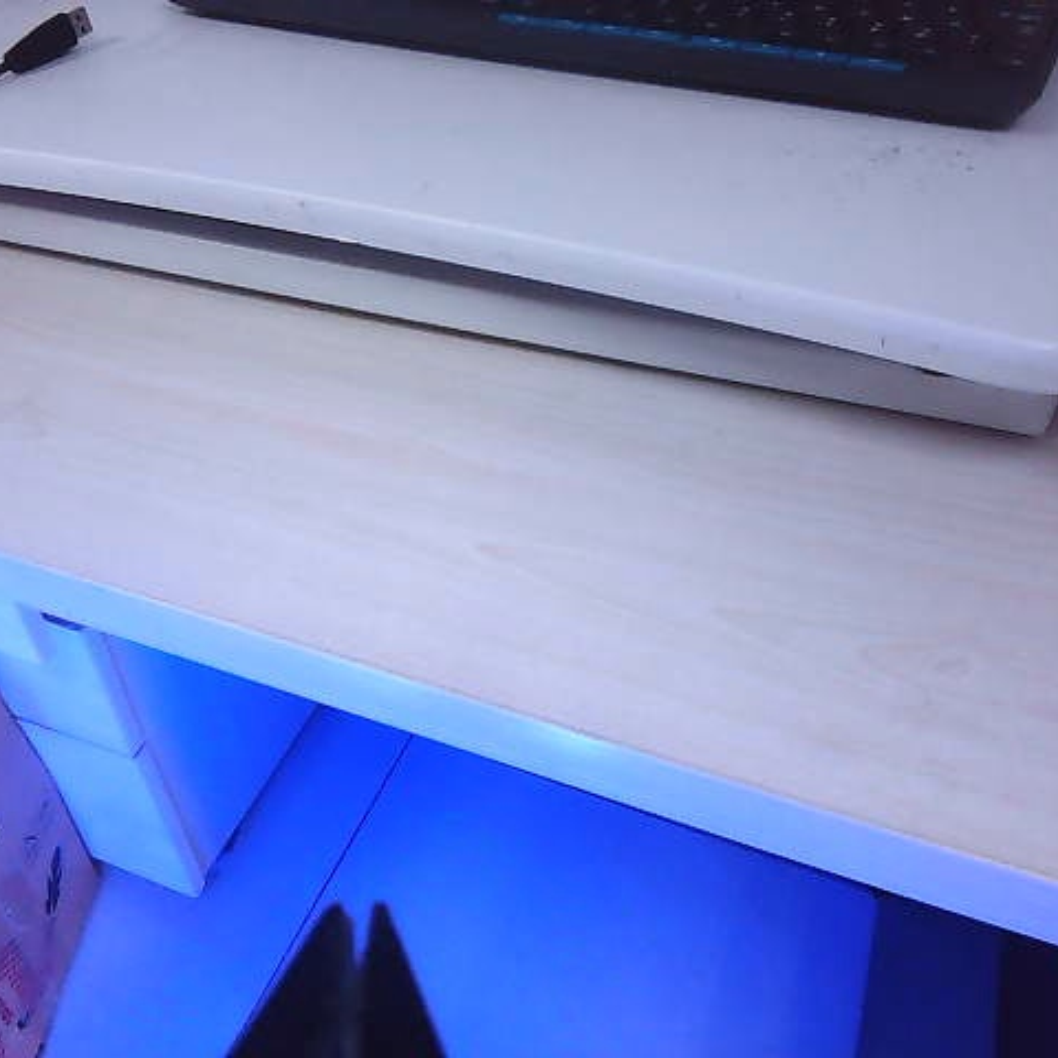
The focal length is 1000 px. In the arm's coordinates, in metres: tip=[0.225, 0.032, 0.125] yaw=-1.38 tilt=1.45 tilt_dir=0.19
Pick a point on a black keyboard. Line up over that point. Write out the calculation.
Black keyboard: pixel (666, 40)
Going straight down, the gripper lands: below the image
Error right in the image ≈ 0.089 m
Error up in the image ≈ 0.416 m
Image right, in the arm's axes = (cos(yaw), sin(yaw)) = (cos(-1.38), sin(-1.38)) = (0.190, -0.982)
Image up, in the arm's axes = (-sin(yaw), cos(yaw)) = (0.982, 0.190)
Move = error right · image right + error up · image up = 0.089 · (0.190, -0.982) + 0.416 · (0.982, 0.190) = (0.425, -0.008) m
New position = tip + move = (0.225, 0.032) + (0.425, -0.008) = (0.650, 0.024) m
Length of the move = √(0.425² + (-0.008)²) = 0.425 m
Already lined up (within 0.02 m)? 0.425 ≥ 0.02, so no
